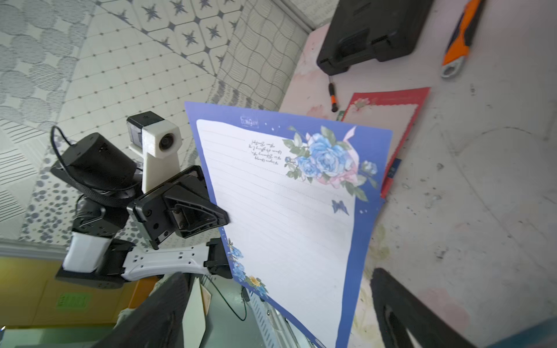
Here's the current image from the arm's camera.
Prompt: Tell which is farther away: the black case near (373, 33) or the small screwdriver near (332, 95). Reply in plain English.
Response: The small screwdriver is the more distant one.

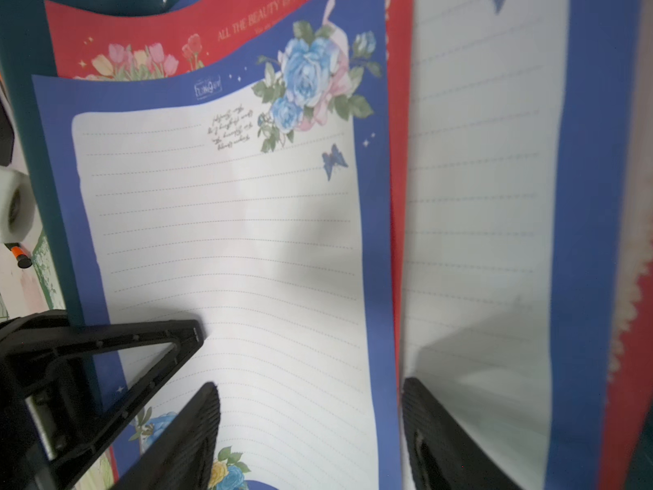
Prompt: Tell which is farther away: pixel (402, 343) or pixel (107, 294). Reply in plain English.
Response: Pixel (107, 294) is the more distant one.

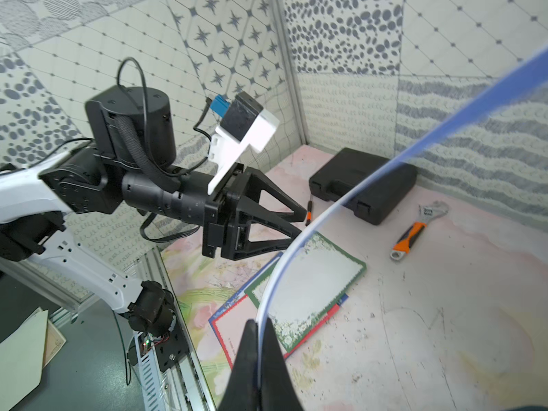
Prompt: Tell which is farther away: pixel (526, 204) or pixel (289, 390). Reply in plain English.
Response: Pixel (526, 204) is the more distant one.

